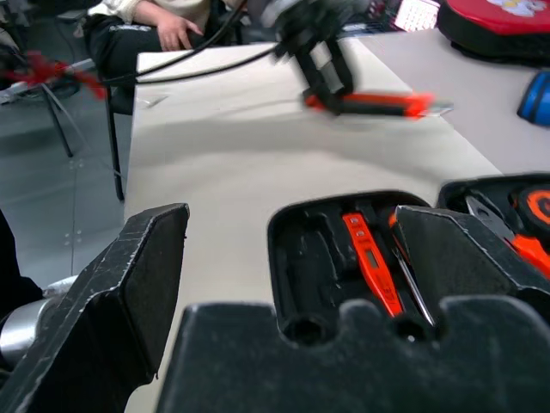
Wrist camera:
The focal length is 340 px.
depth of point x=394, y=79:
50.1 centimetres
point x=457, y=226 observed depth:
7.3 centimetres
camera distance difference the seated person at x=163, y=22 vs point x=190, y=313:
92.4 centimetres
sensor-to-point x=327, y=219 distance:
27.5 centimetres
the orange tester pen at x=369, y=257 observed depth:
24.7 centimetres
